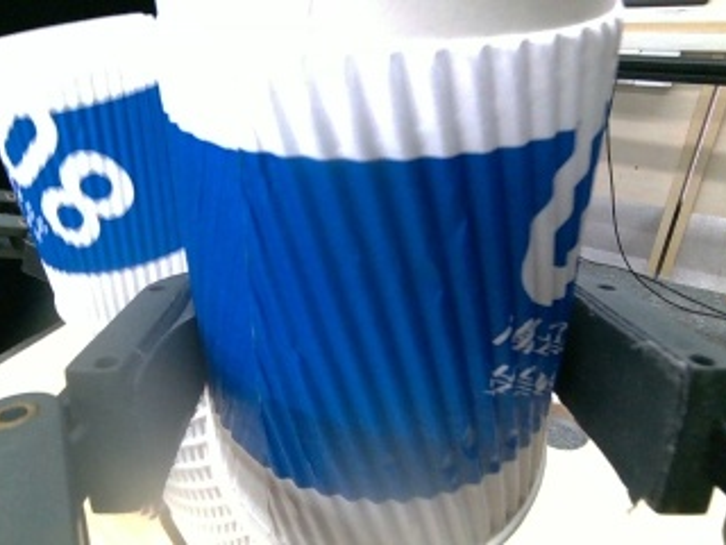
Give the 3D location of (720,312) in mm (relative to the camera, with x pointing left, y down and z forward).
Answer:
(-1004, 112, 1450)

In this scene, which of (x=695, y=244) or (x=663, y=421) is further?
(x=695, y=244)

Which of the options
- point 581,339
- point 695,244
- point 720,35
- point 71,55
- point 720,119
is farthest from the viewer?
point 695,244

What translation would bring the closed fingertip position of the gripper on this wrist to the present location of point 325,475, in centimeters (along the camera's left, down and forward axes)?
(0.7, 2.2, -4.3)

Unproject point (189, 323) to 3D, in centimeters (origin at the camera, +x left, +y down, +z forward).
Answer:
(2.7, 0.8, 7.6)

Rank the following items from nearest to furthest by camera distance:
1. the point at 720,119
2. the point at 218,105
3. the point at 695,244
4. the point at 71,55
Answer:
the point at 218,105, the point at 71,55, the point at 720,119, the point at 695,244

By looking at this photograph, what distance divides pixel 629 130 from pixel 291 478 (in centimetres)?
160.1

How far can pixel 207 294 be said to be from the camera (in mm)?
68

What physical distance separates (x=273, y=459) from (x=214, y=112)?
0.159 feet

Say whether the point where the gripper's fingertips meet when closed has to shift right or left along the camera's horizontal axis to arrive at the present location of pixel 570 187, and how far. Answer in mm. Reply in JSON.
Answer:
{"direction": "right", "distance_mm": 24}

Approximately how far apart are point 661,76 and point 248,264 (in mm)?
1160

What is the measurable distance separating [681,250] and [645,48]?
2.188 ft

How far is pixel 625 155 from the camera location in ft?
4.807

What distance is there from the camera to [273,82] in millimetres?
49

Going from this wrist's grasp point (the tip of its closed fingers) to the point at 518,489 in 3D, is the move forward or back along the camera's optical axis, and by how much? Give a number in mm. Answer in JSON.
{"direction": "back", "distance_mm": 32}

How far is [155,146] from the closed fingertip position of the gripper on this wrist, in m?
0.087

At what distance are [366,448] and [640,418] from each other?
41 mm

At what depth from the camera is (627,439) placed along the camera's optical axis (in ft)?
0.255

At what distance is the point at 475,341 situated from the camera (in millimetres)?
63

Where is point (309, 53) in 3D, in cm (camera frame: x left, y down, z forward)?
(0.5, -2.1, 4.7)

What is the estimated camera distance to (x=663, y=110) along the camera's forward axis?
1.355m

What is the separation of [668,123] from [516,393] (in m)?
1.577

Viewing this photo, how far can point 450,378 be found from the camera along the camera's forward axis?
0.210 ft

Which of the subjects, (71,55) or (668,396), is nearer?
(668,396)

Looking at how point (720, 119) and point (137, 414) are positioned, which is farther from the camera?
point (720, 119)

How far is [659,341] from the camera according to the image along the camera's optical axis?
0.072 m

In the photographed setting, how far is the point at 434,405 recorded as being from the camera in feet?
0.214
